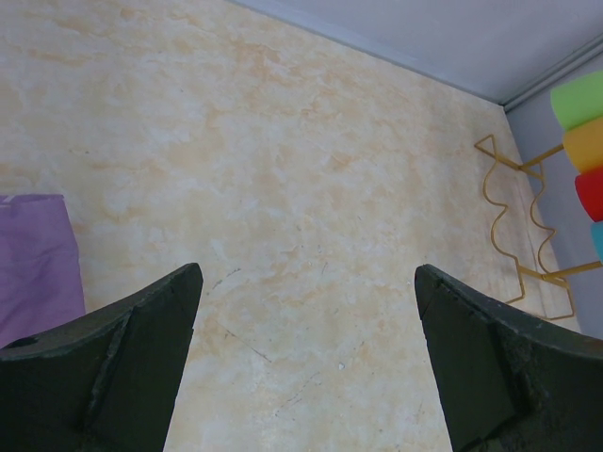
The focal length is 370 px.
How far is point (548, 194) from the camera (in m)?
0.856
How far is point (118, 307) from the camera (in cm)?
10.0
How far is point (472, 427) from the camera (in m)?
0.097
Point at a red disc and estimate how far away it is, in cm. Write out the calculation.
Pixel: (589, 183)
Opposite edges: (589, 171), (589, 215)
Size in the image = 215 − 171 = 44 px
Real size ≈ 6.5 cm
Depth = focal length × real size / size in the image = 370 × 6.5 / 44 = 54.7 cm
